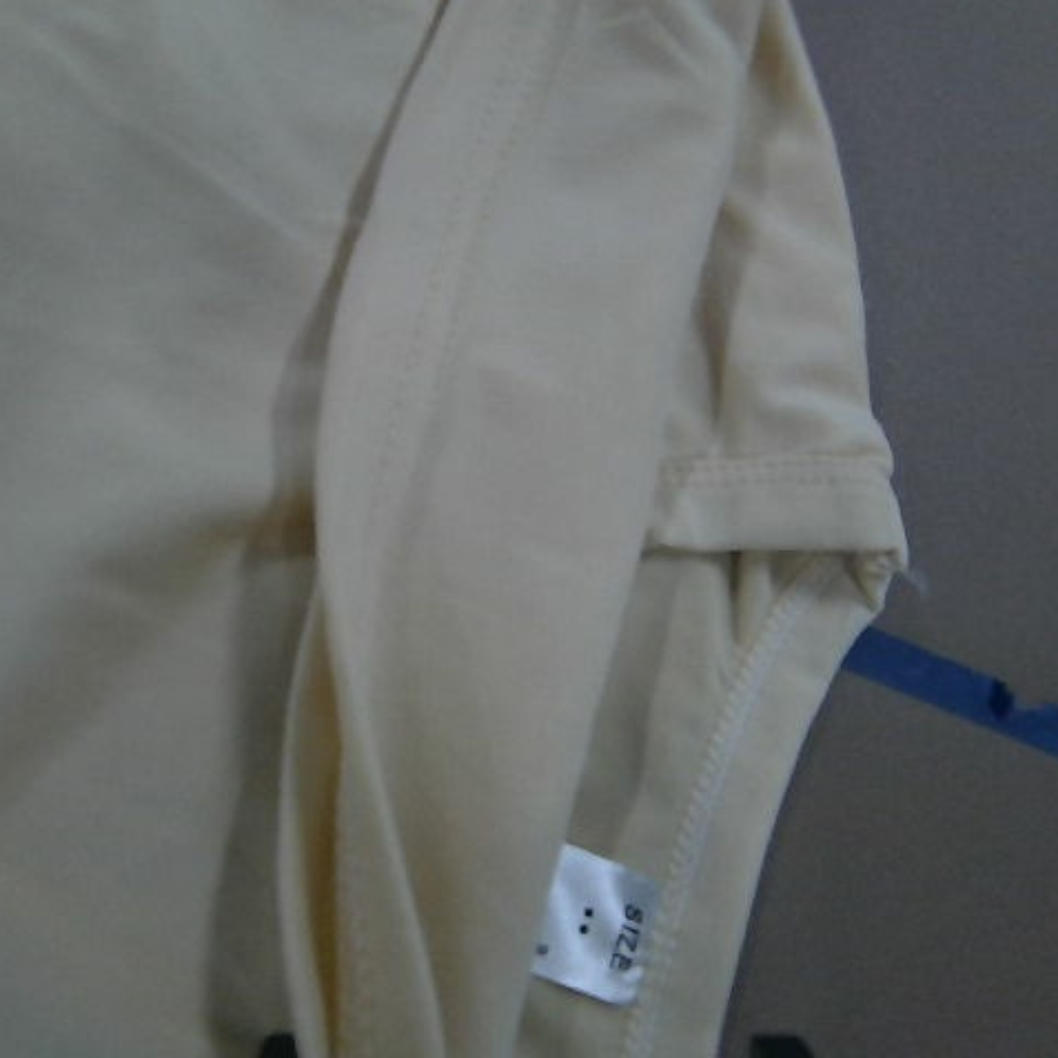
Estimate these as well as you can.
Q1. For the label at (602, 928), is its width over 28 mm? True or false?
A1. false

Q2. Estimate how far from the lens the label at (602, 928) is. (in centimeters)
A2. 16.6 cm

